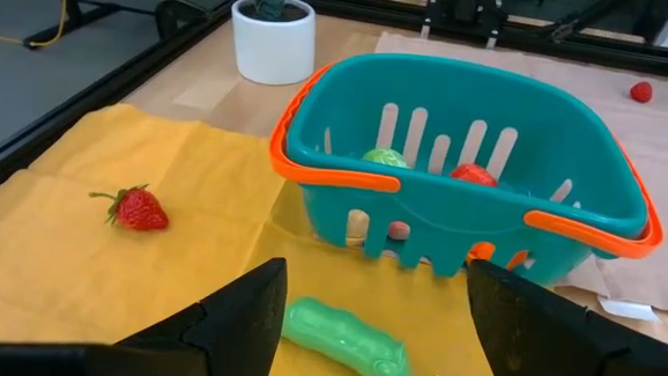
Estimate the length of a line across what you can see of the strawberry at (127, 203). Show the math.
Actual size: about 2.8 cm
Endpoints: (126, 190), (131, 227)
Size in pixels = sqrt((131 - 126)^2 + (227 - 190)^2) = 37 px
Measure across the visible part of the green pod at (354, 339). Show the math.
Actual size: about 2.6 cm
Endpoints: (341, 363), (365, 323)
Size in pixels = sqrt((365 - 341)^2 + (363 - 323)^2) = 47 px
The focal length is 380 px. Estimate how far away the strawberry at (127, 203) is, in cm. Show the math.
Depth = focal length * actual size / size in pixels = 380 * 2.8 / 37 = 28.8 cm
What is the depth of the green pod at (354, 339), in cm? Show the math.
Depth = focal length * actual size / size in pixels = 380 * 2.6 / 47 = 21.0 cm
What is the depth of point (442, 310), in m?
0.251
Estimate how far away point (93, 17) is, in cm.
247.1
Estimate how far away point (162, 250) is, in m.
0.272
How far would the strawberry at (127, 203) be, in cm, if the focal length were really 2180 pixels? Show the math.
Depth = focal length * actual size / size in pixels = 2180 * 2.8 / 37 = 165.0 cm
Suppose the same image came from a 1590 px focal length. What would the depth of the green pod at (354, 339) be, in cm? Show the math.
Depth = focal length * actual size / size in pixels = 1590 * 2.6 / 47 = 88.0 cm
